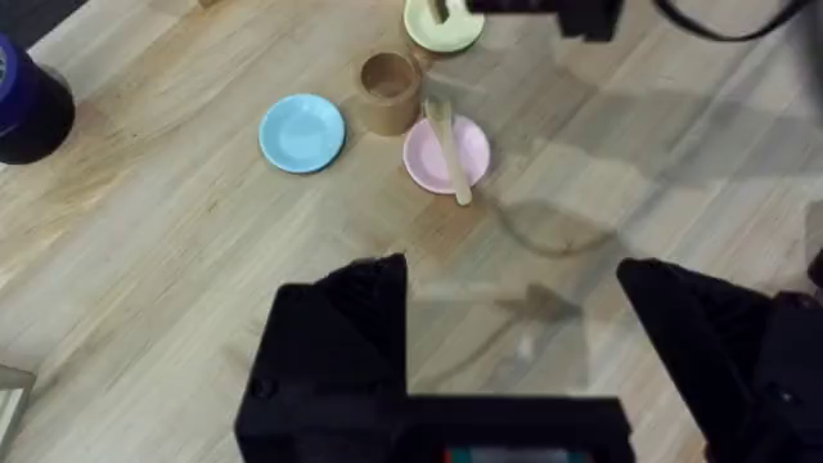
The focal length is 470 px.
- width of the brown cup in scene: 5.2 cm
- sensor-to-light blue plate seen at (301, 135) distance: 44.2 cm
- the light blue plate seen at (301, 135) est. width: 7.9 cm
- Distance (the light blue plate seen at (301, 135), the small pink plate seen at (425, 161)): 11.9 cm
- depth to the pale yellow plate seen at (446, 37): 46.6 cm
